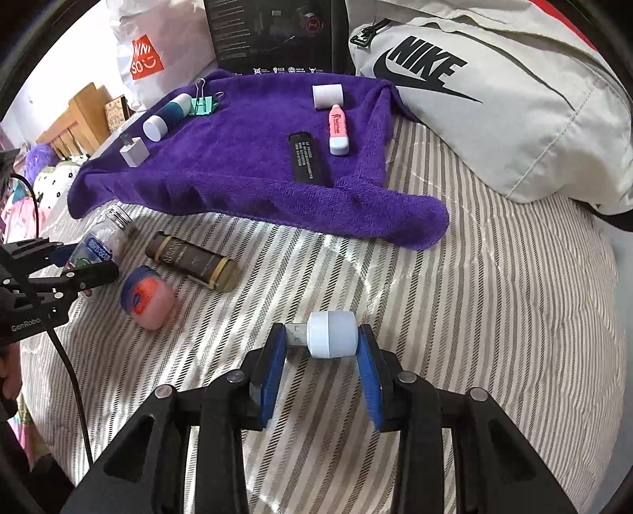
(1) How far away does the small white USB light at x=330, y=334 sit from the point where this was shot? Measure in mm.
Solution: 106
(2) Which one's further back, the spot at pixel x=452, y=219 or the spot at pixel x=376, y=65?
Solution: spot at pixel x=376, y=65
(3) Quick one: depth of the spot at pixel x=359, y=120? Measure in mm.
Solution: 208
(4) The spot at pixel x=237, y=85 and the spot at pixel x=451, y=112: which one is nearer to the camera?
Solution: spot at pixel x=451, y=112
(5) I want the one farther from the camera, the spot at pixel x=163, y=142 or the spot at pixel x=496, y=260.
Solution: spot at pixel x=163, y=142
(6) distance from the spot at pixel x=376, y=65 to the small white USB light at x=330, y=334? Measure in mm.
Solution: 293
